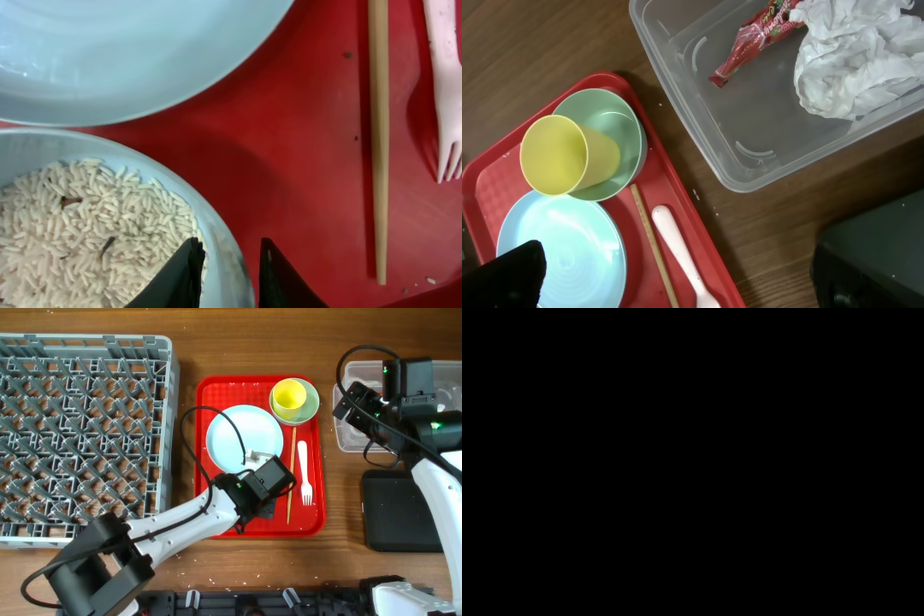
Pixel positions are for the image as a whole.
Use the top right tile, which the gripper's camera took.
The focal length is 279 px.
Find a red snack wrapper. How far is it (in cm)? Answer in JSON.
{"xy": [757, 34], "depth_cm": 27.7}
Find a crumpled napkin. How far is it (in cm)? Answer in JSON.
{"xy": [859, 51], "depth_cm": 25.0}
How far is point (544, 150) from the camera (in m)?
0.281
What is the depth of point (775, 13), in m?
0.273
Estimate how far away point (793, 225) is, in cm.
27.9
